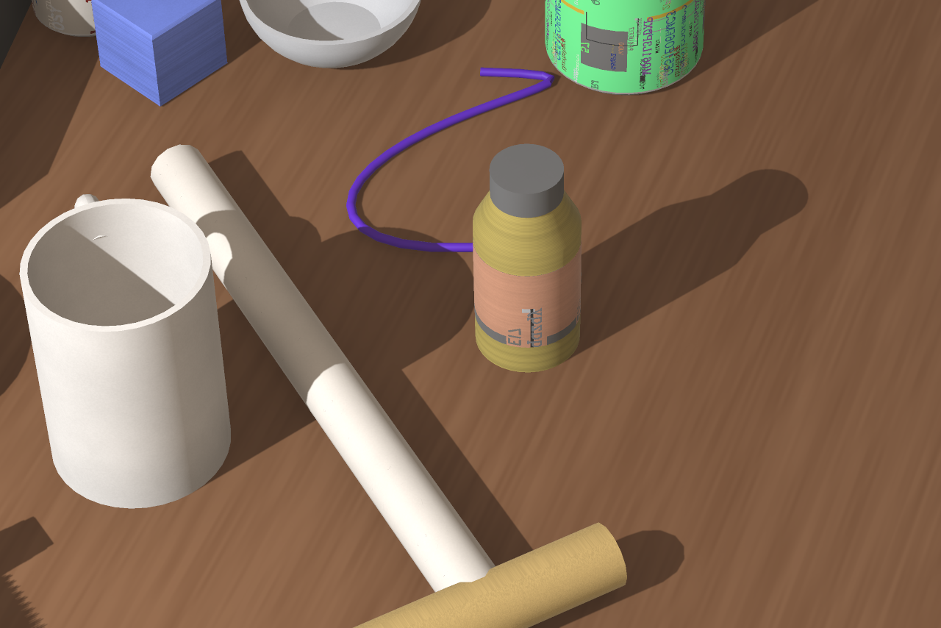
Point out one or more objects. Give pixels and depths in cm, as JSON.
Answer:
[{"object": "mug", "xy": [130, 379], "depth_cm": 111.4}]

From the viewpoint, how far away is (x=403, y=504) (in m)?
1.134

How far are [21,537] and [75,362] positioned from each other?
0.291 ft

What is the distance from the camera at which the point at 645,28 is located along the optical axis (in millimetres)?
1307

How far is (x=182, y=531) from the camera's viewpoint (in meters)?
1.157

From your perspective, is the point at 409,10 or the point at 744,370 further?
the point at 409,10

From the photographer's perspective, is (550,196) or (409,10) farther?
(409,10)

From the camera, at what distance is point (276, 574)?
1.141 metres

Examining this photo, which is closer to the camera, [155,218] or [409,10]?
[155,218]

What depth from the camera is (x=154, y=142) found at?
4.338 ft

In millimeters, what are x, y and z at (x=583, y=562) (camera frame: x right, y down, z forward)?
(43, 95, 1110)

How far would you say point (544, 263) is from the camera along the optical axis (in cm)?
117.2

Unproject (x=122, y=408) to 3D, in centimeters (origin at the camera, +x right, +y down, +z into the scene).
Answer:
(-13.5, 3.7, 112.4)

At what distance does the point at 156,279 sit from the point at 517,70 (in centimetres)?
25.0

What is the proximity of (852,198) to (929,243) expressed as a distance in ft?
0.139

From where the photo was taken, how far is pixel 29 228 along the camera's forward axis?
128.3 centimetres

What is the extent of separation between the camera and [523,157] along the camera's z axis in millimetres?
1168

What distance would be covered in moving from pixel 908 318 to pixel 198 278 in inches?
12.08
